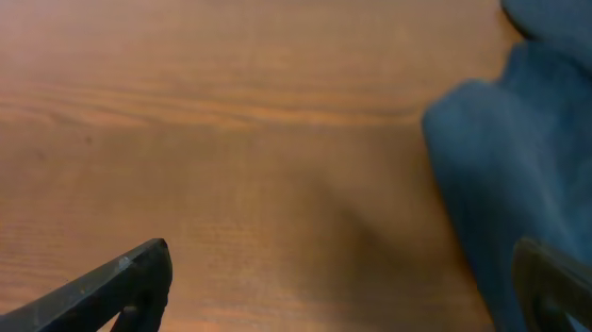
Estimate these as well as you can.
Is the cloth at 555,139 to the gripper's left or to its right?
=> right
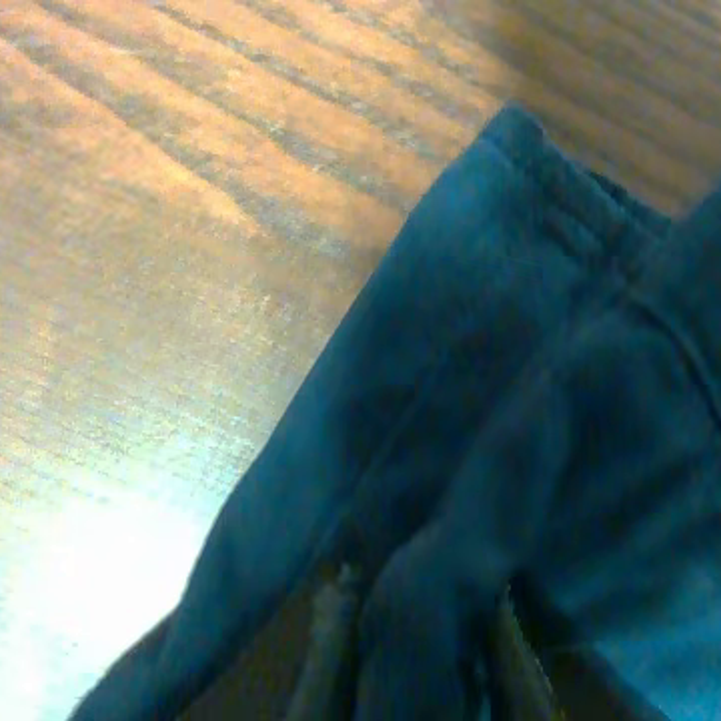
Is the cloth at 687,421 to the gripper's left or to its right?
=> right
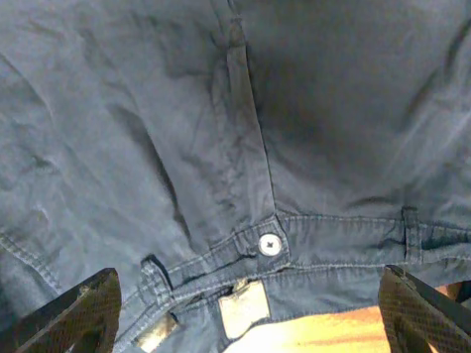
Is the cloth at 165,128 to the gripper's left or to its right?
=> left
